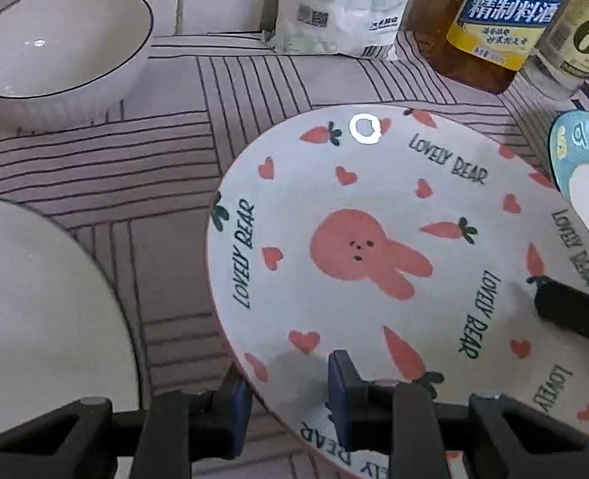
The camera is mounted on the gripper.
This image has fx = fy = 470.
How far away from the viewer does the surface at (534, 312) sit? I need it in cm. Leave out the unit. 20.0
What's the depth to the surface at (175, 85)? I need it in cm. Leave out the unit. 30.7
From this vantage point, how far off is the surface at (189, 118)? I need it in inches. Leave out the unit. 11.6
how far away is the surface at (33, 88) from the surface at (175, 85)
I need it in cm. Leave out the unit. 10.1
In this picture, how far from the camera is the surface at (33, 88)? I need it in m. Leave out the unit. 0.269
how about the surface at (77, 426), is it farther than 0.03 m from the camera yes
